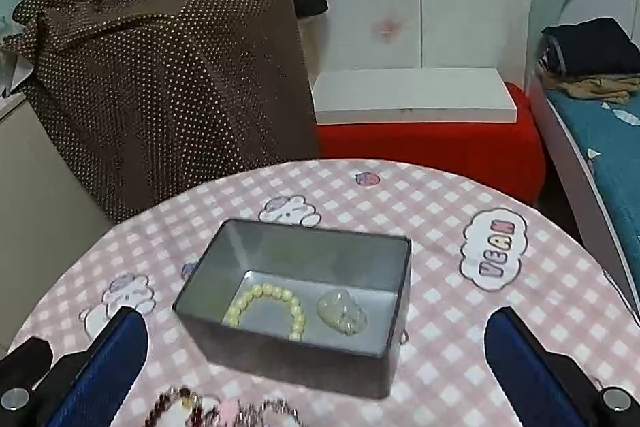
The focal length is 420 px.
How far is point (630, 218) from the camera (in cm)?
67.4
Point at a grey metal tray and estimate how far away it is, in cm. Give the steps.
Pixel: (306, 261)
Edge pixels: (277, 379), (305, 227)
Size in the image = √((305 - 277)² + (379 - 227)²) = 155 px
Real size ≈ 11.0 cm
Depth = focal length × real size / size in the image = 420 × 11.0 / 155 = 29.8 cm
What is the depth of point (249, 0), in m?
0.825
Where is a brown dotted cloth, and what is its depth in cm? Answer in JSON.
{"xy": [178, 89], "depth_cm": 70.3}
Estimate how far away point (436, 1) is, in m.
1.223
